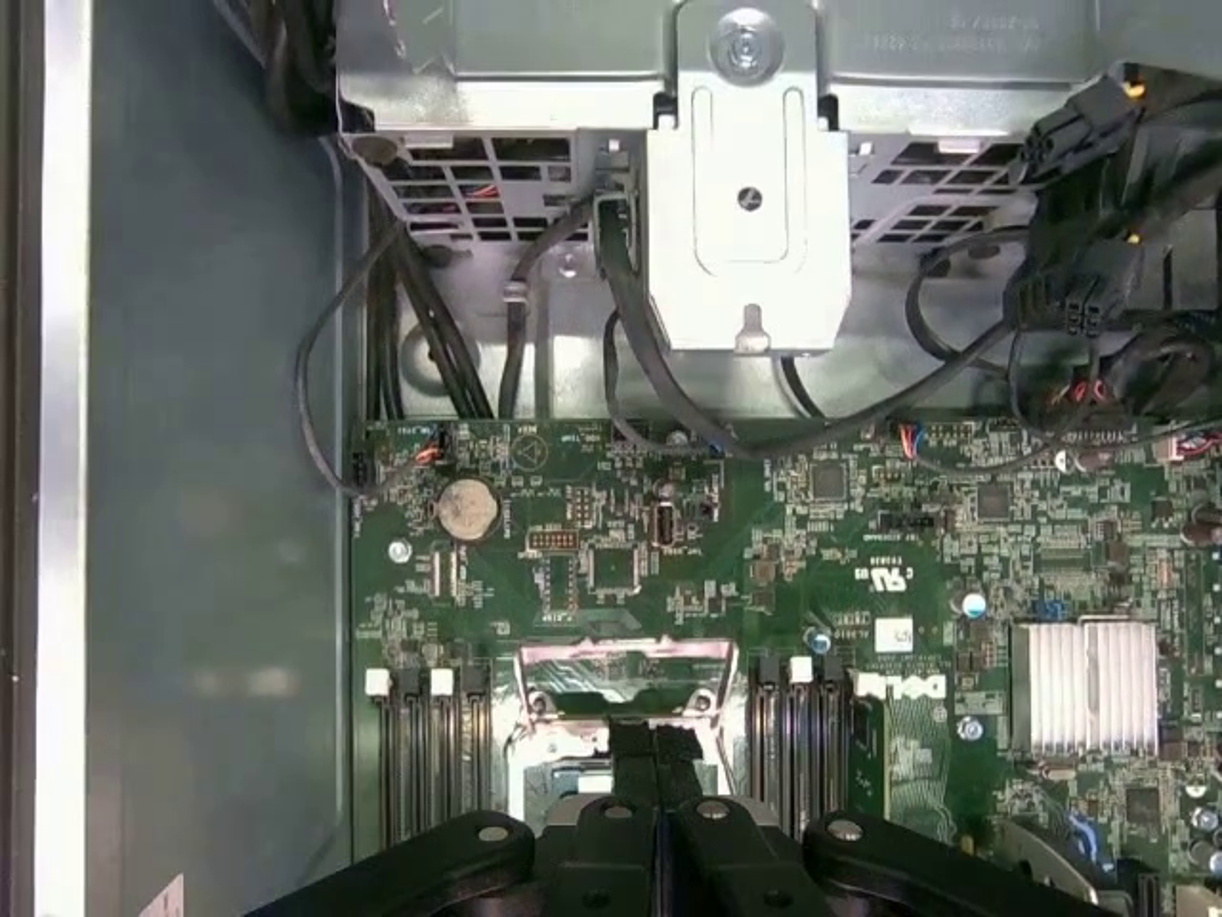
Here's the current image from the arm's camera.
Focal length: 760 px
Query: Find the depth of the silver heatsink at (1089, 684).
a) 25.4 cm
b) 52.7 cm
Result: a
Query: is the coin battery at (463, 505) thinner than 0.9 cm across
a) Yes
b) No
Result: b
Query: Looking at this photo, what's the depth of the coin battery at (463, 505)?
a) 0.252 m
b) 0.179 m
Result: a
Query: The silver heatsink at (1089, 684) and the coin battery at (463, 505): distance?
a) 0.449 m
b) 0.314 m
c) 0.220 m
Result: c
